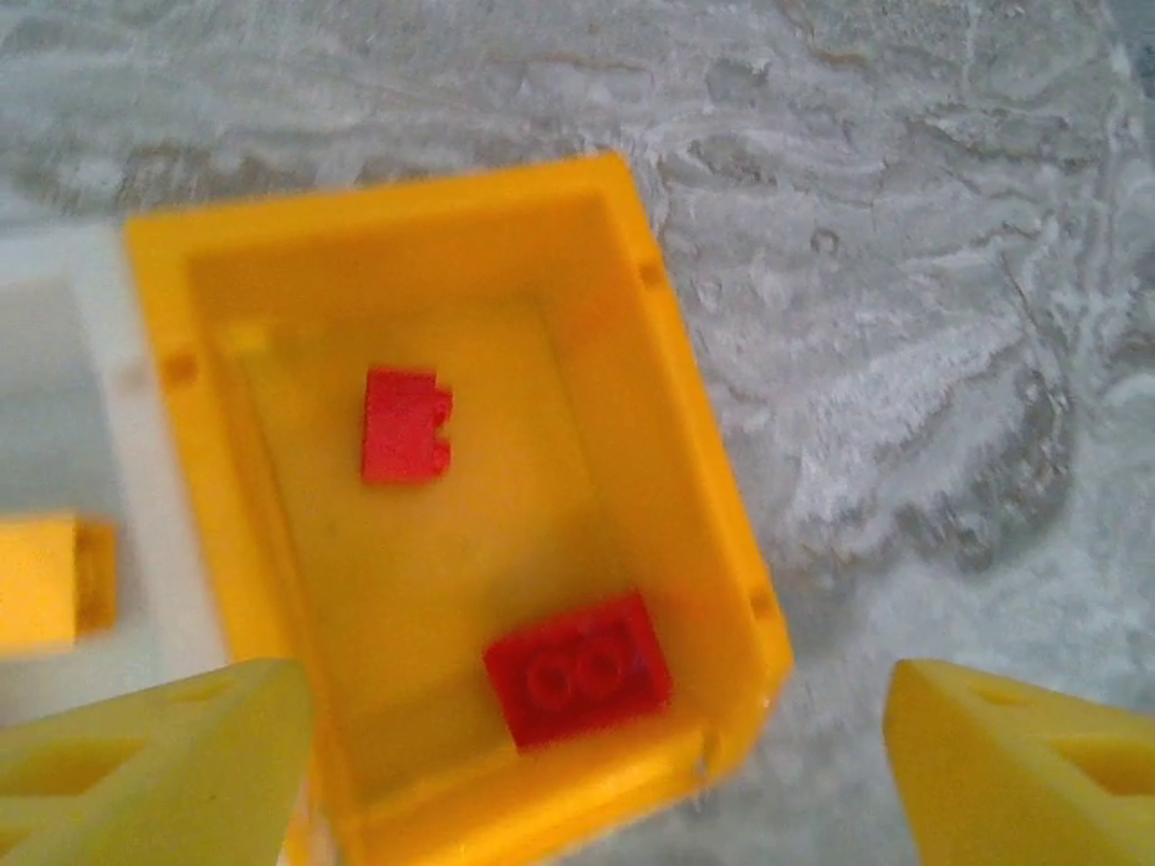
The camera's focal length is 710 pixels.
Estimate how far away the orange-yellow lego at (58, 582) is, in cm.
17.2
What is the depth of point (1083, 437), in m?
0.322
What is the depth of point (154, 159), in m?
0.226
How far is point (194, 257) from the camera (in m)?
0.151
